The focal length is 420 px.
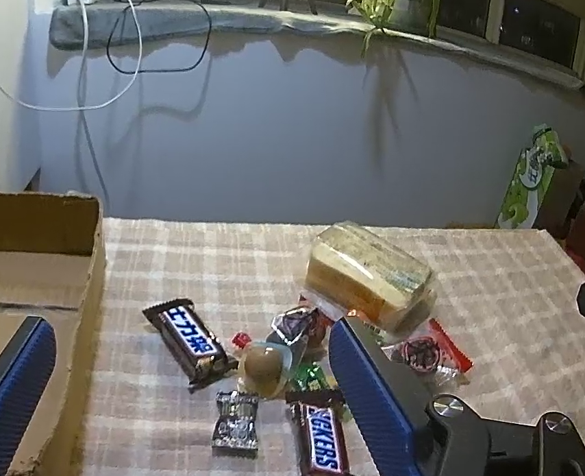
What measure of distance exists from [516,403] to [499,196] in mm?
852

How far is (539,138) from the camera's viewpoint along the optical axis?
2.987 feet

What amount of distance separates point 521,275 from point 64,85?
798 millimetres

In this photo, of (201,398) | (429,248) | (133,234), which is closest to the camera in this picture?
(201,398)

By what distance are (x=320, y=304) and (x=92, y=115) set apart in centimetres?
60.2

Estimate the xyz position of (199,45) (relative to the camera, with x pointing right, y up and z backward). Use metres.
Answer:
(-0.155, 0.345, -0.689)

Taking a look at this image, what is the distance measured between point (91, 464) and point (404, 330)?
0.268 metres

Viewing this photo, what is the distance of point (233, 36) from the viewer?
2.281 feet

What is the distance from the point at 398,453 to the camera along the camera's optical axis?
7.6cm

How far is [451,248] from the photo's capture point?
1.587 feet

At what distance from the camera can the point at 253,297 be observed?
36.1 cm

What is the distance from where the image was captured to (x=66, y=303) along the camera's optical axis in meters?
0.300

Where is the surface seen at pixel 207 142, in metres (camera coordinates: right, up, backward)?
(-0.163, 0.186, -0.794)

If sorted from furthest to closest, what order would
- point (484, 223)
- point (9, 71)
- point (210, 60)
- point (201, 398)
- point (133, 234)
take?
point (484, 223) > point (210, 60) > point (9, 71) > point (133, 234) > point (201, 398)

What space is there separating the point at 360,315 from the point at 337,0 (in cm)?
139.1

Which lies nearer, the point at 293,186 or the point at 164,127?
the point at 164,127

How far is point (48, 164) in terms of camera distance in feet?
2.432

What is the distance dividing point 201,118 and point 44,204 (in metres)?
0.489

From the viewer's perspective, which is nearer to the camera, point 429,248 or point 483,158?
point 429,248

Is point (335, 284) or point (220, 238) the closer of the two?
point (335, 284)

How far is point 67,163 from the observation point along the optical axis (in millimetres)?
752

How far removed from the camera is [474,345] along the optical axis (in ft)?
1.166

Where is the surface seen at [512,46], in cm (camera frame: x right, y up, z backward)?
(105.9, 81.8, -161.1)
